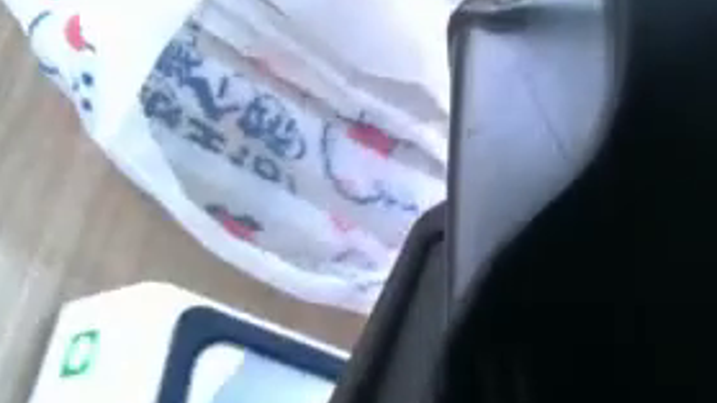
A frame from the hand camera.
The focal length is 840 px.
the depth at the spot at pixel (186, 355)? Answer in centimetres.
31.5 cm.
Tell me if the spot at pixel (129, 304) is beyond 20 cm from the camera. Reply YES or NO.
YES.
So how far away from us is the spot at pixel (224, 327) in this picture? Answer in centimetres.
33.1 cm.
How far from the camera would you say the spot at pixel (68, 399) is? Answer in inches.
12.2 in.
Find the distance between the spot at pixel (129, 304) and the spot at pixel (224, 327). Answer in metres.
0.034 m.
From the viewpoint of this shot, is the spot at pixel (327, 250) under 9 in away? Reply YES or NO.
NO.
